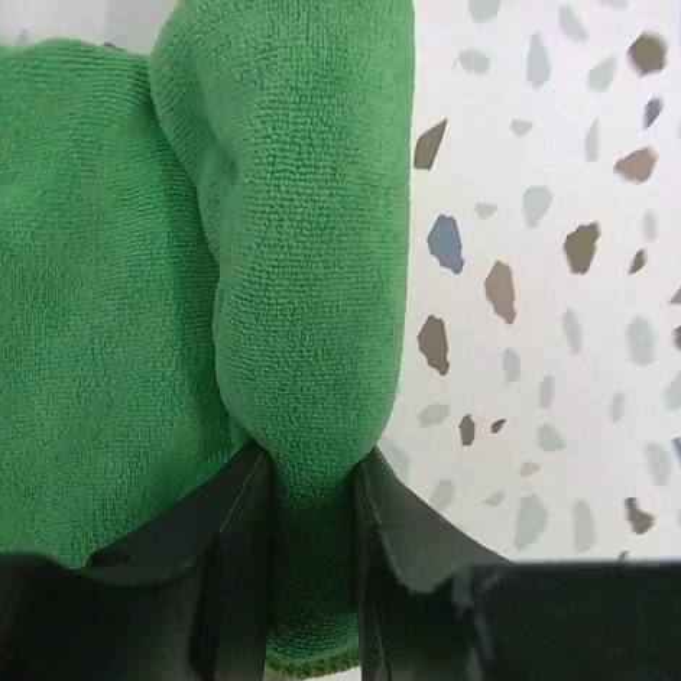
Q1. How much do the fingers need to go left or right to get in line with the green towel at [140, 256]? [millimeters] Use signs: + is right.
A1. -41

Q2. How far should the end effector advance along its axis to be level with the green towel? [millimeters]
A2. 27

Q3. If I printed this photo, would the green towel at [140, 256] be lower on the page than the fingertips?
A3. no

